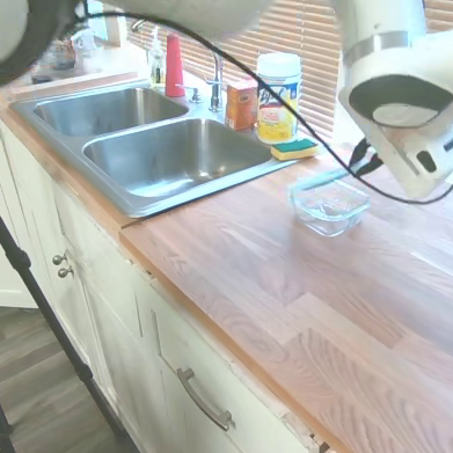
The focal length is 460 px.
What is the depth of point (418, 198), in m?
0.64
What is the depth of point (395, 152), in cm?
63.8
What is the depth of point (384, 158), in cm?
66.3
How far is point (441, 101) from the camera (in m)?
0.47
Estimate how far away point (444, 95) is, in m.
0.47
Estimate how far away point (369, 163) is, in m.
0.71
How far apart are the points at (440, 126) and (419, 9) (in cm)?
13.5
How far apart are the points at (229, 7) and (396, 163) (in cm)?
39.9
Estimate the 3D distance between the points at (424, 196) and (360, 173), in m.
0.14
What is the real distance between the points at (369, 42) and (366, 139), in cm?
23.6
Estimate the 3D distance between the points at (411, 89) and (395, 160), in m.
0.20
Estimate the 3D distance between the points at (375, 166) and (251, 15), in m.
0.42
